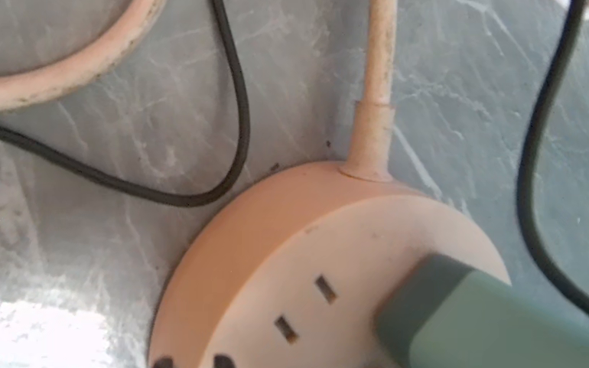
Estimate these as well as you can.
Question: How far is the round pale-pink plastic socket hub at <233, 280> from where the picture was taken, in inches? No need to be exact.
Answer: 5 in

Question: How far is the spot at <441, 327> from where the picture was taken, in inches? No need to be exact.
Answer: 5 in

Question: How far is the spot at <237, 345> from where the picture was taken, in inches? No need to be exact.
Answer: 5 in

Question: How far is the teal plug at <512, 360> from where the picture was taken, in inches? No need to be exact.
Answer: 4 in

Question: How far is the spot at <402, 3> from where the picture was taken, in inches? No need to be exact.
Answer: 6 in

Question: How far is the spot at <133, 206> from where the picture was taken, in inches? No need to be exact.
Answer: 5 in

